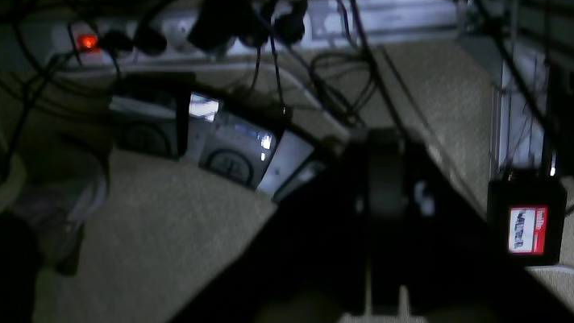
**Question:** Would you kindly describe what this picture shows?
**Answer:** A dim, blurry view of a beige surface with tangled dark cables, a strip with plugs and a glowing red light along the top, some grey and black devices, and a black box with a red and white label, partly blocked by a dark shape in front.

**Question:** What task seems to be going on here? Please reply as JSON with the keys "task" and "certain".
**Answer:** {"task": "possibly handling or arranging cables and plugged-in devices", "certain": false}

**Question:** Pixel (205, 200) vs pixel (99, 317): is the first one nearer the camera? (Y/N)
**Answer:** Y

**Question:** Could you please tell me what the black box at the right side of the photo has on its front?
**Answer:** A red and white label

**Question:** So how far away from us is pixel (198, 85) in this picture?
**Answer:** 61 centimetres

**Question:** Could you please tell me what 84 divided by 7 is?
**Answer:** 84 divided by 7 is 12.

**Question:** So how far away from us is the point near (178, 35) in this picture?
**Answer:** 55 centimetres

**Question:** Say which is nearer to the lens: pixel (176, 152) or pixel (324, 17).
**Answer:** pixel (324, 17)

